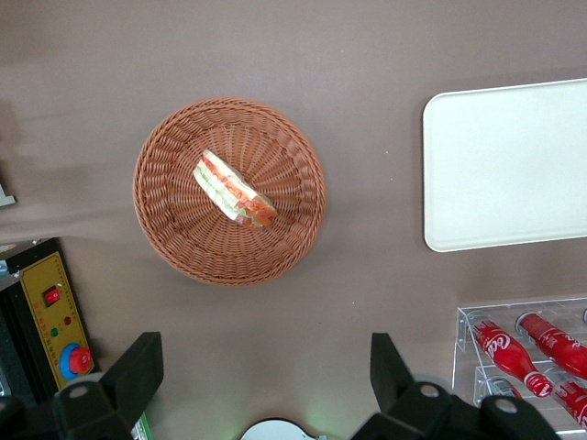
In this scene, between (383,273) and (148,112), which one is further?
(383,273)

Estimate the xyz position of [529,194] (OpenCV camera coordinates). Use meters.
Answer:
(0.400, -0.051, 0.605)

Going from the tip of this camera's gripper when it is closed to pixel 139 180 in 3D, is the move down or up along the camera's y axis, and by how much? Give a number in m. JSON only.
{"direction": "up", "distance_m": 0.119}

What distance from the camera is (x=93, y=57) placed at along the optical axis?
536 millimetres

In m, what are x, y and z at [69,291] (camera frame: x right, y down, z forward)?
(-0.389, 0.115, 0.607)

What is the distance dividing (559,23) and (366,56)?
295 millimetres

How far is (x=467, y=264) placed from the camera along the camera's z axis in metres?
0.638

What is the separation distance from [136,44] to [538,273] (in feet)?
2.568

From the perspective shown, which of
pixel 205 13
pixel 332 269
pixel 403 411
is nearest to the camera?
pixel 403 411

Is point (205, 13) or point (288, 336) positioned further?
point (288, 336)

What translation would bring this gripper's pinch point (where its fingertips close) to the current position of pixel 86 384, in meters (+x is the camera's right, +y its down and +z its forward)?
(-0.052, -0.003, -0.055)

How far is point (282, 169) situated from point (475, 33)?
362 mm

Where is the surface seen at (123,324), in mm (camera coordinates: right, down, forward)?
(-317, 183, 651)

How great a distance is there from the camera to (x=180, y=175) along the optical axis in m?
0.575

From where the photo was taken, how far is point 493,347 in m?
0.566

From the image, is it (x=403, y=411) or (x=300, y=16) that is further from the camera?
(x=300, y=16)

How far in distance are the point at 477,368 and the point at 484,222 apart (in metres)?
0.287

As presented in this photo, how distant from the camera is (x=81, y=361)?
0.586 metres

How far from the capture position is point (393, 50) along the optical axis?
1.787 ft

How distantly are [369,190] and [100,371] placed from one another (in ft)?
1.986

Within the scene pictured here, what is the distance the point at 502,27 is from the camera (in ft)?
1.771

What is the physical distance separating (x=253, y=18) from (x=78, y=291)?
0.548 meters

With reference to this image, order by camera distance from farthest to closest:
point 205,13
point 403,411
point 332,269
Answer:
point 332,269
point 205,13
point 403,411

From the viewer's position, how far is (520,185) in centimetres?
60.1

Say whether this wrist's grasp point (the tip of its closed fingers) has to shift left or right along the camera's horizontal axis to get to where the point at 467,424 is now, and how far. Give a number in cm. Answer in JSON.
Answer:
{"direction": "right", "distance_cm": 5.9}

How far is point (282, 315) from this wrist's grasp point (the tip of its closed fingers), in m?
0.504

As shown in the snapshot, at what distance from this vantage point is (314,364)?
2.237 feet
